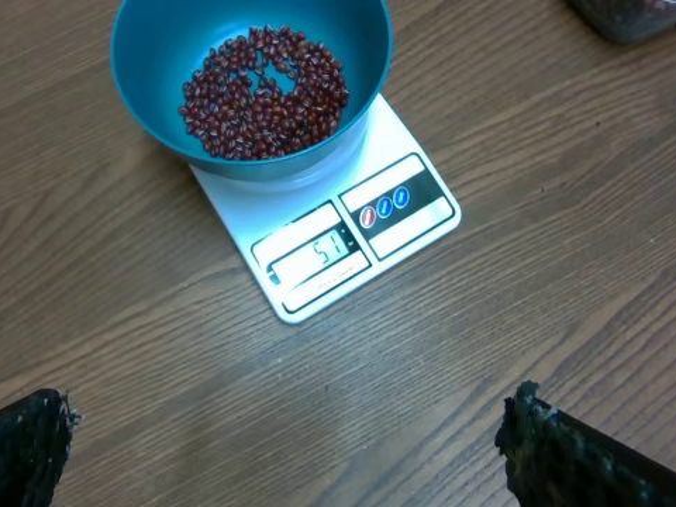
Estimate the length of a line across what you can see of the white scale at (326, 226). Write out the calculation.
True size ~ 15.1 cm
Edge pixels: (240, 249), (418, 144)
Size in pixels = sqrt((418 - 240)**2 + (249 - 144)**2) = 207 px
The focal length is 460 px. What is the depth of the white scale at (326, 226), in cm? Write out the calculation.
Distance = focal length * true size / size in pixels = 460 * 15.1 / 207 = 33.6 cm
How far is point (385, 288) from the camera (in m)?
0.332
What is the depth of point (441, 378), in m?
0.315
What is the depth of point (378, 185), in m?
0.330
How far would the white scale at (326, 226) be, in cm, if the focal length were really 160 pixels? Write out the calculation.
Distance = focal length * true size / size in pixels = 160 * 15.1 / 207 = 11.7 cm
